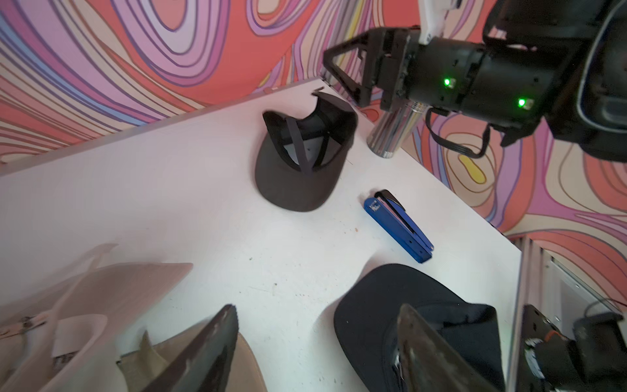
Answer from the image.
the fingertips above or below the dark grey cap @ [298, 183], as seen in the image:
Below.
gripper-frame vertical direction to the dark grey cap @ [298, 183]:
Down.
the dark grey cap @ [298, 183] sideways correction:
Left by 3.1 centimetres.
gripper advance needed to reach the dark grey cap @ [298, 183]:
31.5 centimetres.
